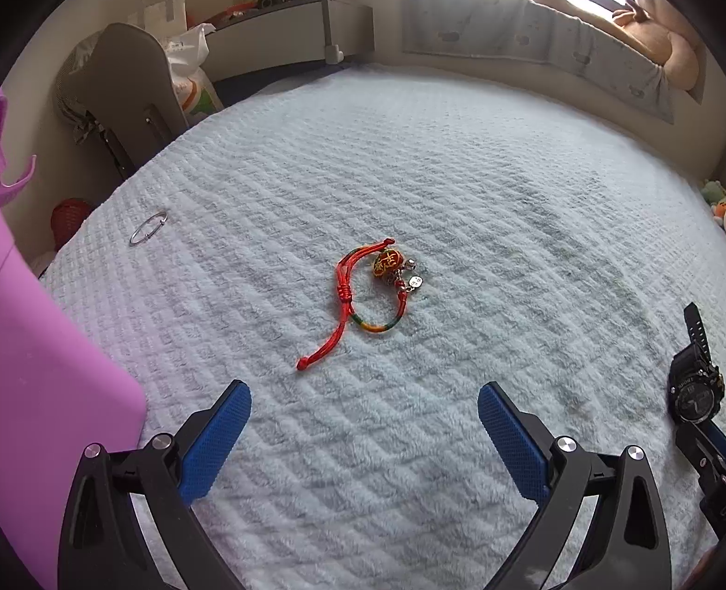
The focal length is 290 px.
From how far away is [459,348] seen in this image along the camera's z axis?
0.472ft

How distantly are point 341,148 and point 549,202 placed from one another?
23.0 centimetres

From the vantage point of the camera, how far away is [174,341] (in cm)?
15.3

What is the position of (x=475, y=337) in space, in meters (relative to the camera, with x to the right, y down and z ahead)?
(0.062, 0.023, 0.147)

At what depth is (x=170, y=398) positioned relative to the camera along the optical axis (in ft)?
0.43

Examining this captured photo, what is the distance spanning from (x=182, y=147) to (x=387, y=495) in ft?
1.75

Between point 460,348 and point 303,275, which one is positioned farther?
point 303,275

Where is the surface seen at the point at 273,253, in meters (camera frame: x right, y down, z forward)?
(-0.064, -0.030, 0.194)

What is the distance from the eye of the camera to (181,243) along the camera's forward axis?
0.21 meters

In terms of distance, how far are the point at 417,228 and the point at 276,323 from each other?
120 millimetres

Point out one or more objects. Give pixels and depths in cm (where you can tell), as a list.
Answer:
- purple plastic tub [46,373]
- red cord bracelet [365,299]
- thin metal ring [148,228]
- pale blue bedspread [458,202]: 22.1 cm
- watch [696,383]
- low shelf [282,40]

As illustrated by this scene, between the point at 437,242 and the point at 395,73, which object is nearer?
the point at 437,242

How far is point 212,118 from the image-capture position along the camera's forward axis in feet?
1.45

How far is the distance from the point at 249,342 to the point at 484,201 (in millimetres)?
216

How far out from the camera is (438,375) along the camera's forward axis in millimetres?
136

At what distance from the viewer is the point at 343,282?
0.548 feet

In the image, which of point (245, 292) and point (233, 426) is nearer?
point (233, 426)

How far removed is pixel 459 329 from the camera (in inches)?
5.94
